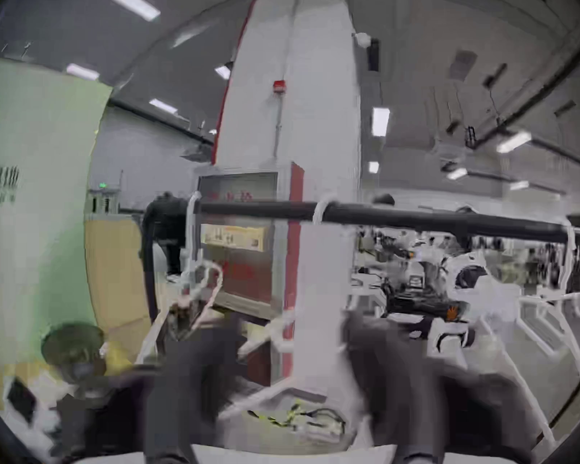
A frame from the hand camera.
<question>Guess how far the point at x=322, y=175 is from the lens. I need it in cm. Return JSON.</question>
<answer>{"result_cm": 113.3}</answer>
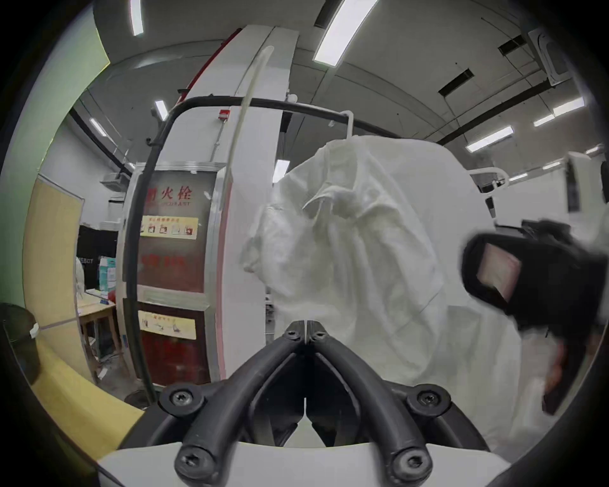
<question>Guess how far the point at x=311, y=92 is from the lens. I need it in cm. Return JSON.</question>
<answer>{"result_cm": 248.9}</answer>
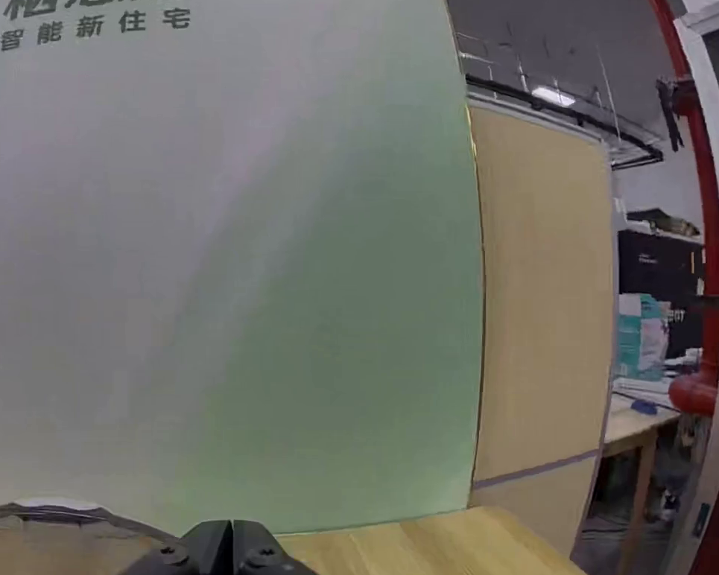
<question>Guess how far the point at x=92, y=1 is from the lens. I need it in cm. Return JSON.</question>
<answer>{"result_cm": 46.0}</answer>
